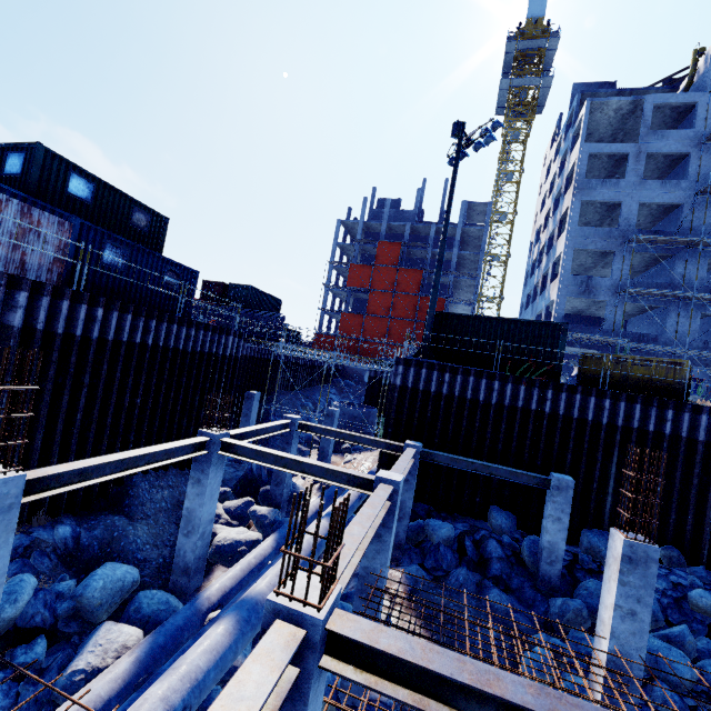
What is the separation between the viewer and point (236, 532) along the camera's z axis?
11.7 meters

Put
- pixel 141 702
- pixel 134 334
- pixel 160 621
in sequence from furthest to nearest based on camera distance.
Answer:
pixel 134 334 > pixel 160 621 > pixel 141 702

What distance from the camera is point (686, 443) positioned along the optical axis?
507 inches

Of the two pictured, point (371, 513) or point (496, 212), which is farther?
point (496, 212)

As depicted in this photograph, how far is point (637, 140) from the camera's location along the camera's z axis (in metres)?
32.7

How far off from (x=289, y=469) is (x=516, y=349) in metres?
11.5

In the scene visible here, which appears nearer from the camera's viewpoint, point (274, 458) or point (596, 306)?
point (274, 458)

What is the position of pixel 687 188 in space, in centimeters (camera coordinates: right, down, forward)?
(2514, -1268, 2695)

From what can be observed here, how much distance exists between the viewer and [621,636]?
679cm

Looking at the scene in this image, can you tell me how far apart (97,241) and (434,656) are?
15.4 metres

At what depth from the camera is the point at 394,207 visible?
66625mm

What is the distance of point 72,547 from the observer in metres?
9.93

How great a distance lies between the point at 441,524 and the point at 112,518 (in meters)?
11.0

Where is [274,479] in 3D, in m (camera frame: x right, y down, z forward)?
(-3.25, 5.00, 14.35)

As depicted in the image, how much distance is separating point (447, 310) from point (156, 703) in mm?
53829

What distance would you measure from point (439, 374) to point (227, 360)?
32.4 feet

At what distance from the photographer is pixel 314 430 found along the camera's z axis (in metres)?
14.4

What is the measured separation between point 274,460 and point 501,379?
9976 millimetres

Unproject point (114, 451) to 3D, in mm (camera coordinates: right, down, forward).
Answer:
(-8098, 3235, 11969)

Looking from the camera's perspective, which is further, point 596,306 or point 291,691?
point 596,306

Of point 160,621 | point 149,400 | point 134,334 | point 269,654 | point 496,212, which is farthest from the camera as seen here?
point 496,212

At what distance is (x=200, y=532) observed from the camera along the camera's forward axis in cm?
950

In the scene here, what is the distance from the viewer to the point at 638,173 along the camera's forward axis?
27.9m
